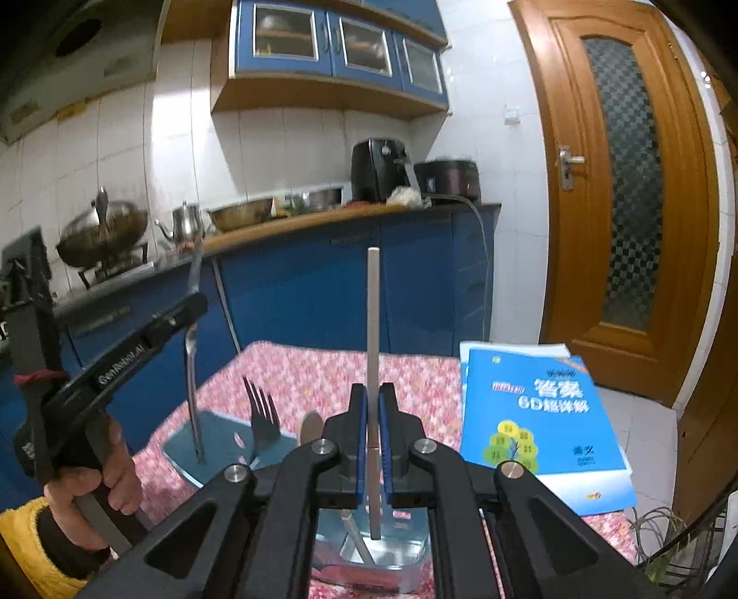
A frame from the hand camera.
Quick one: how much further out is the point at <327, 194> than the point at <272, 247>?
34.2 centimetres
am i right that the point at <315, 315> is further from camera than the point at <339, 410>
Yes
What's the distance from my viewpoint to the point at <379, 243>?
80.9 centimetres
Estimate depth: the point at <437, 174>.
111.1 centimetres
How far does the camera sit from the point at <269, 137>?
93.4 centimetres
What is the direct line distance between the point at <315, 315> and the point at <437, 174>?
86.4 centimetres
